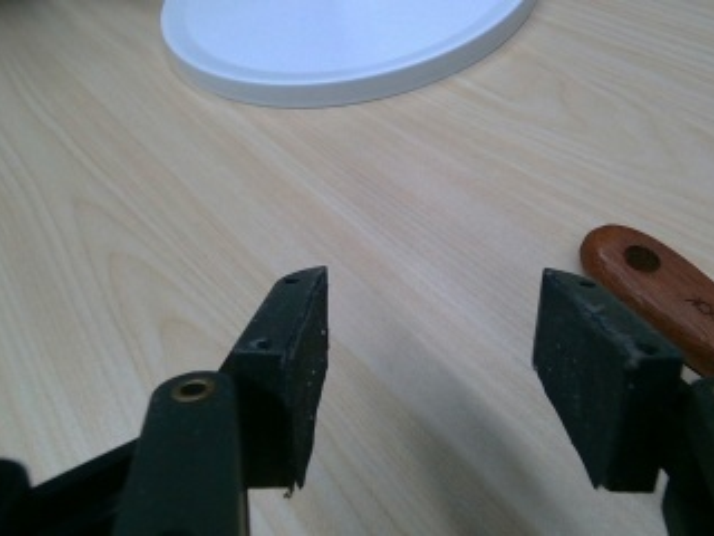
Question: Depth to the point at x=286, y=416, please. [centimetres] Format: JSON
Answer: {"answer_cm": 7}

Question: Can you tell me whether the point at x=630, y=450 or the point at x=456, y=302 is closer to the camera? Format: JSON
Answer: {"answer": "point at x=630, y=450"}

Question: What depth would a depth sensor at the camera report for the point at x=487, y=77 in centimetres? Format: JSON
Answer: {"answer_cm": 22}

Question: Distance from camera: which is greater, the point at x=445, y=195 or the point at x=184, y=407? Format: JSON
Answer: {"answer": "point at x=445, y=195"}

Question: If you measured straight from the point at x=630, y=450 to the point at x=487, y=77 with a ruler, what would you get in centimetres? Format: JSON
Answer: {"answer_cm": 19}

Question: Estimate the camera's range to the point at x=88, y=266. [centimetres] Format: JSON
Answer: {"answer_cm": 19}

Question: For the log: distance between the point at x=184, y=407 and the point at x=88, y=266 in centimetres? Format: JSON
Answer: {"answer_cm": 15}

